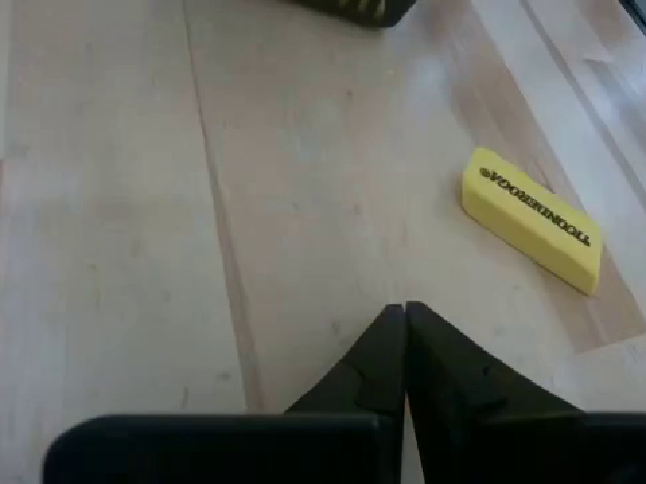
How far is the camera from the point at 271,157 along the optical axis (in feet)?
0.436

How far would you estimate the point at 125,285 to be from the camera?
0.347ft

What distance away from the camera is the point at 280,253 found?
0.390ft

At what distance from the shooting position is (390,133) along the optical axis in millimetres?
150

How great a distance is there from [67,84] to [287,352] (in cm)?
9.6

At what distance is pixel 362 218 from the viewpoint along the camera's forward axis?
13.1 centimetres

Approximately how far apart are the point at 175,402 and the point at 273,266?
0.039m

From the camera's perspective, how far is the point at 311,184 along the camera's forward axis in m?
0.132

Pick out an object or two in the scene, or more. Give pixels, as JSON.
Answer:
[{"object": "short yellow stick", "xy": [532, 218]}]

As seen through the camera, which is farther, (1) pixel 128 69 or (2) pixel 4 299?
(1) pixel 128 69

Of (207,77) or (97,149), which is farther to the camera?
(207,77)

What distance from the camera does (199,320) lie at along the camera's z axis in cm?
10.6

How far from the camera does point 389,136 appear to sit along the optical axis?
15.0 centimetres

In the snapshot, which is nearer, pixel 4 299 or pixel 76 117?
pixel 4 299

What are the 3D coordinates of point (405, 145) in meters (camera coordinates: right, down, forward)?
(0.029, -0.033, 0.150)

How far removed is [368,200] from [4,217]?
91mm

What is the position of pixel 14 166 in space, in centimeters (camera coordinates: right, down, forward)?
(-7.5, -1.8, 11.3)

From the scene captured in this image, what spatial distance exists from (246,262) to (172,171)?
0.109 ft
